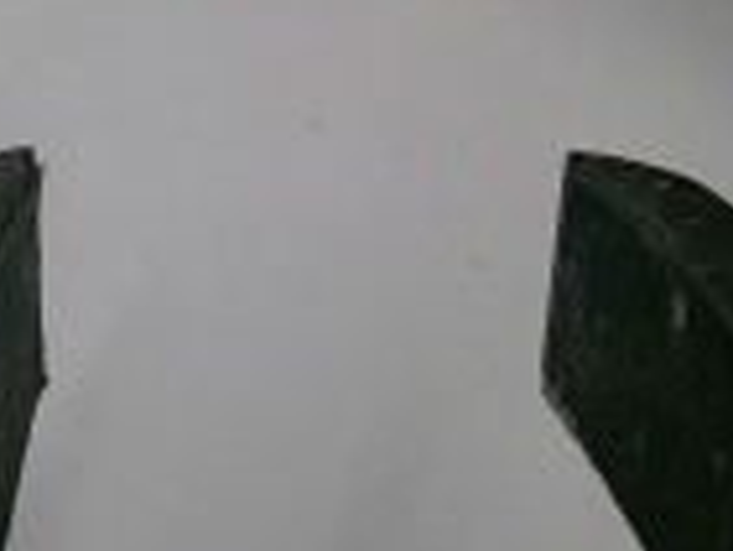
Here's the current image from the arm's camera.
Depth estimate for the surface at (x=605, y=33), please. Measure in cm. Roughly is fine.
29
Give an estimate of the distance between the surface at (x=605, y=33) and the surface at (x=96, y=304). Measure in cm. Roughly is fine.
16
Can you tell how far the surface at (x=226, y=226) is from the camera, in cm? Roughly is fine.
21
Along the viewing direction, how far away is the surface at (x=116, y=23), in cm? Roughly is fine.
21
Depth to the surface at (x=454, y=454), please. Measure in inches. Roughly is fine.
8
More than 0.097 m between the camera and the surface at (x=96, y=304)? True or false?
True
